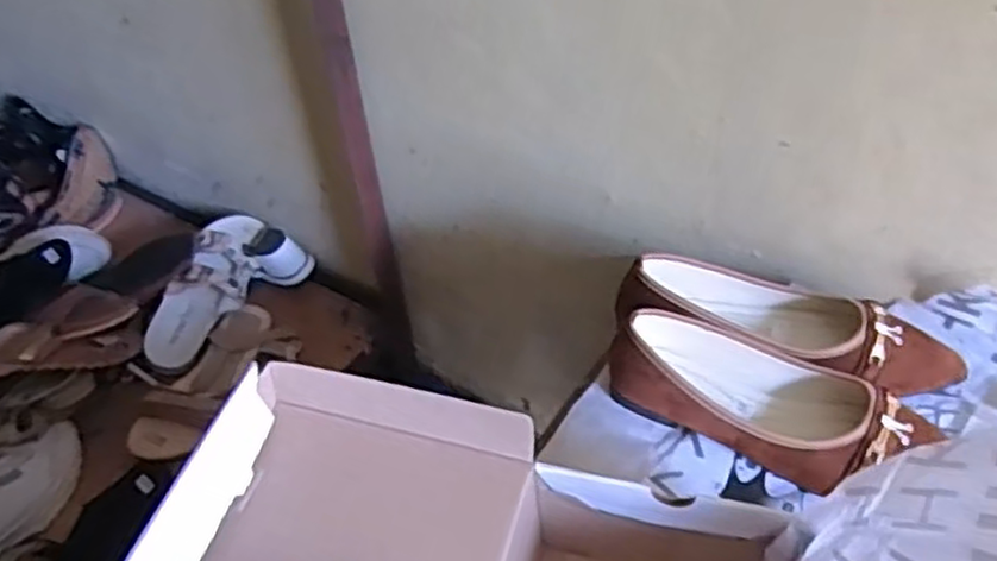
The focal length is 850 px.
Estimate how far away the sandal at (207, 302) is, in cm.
107.0
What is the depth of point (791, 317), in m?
0.603
